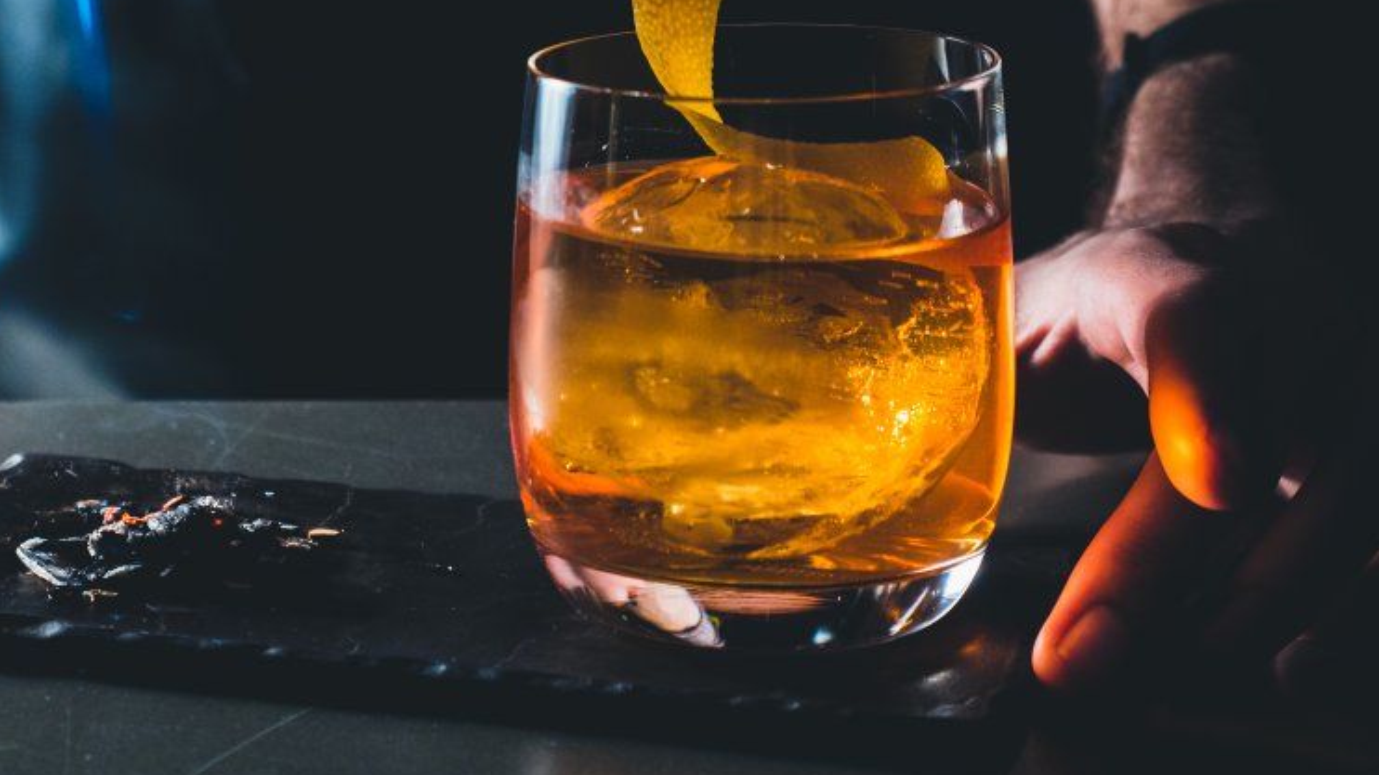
How far into the scene is the slate serving board, counting from the camera? (Unit: cm) Roughly is fine. Say it as you would aloud. Answer: Forty-six centimetres
Can you tell how far the spot at pixel <863, 389> is from the camera? (Unit: cm) Roughly is fine. Say it as you would aloud. Answer: Forty-three centimetres
Distance of the large ice sphere located at <757, 357> relative to the slate serving board located at <432, 621>? (Unit: cm) Roughly is fine. Say it as you would aloud. Answer: Eight centimetres
Measure the straight-line distance from the spot at pixel <682, 521> to the glass base located at <764, 608>. (Unit: cm) Roughly is fine. Say it as you would aloud. Answer: Two centimetres
the large ice sphere located at <757, 357> further than 25 centimetres from cam
Yes or no? Answer: Yes
